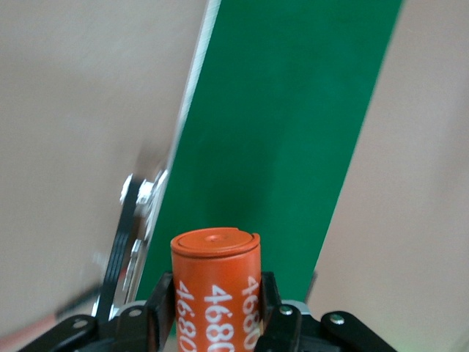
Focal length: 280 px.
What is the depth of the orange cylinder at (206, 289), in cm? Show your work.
Physical size ≈ 4.2 cm
Opposite edges: (175, 291), (260, 288)
Size in pixels = √((260 - 175)² + (291 - 288)²) = 85 px
Distance from the camera = focal length × physical size / size in pixels = 280 × 4.2 / 85 = 13.8 cm
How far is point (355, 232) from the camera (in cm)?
35.5
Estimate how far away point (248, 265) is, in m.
0.136
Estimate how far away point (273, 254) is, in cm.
24.3
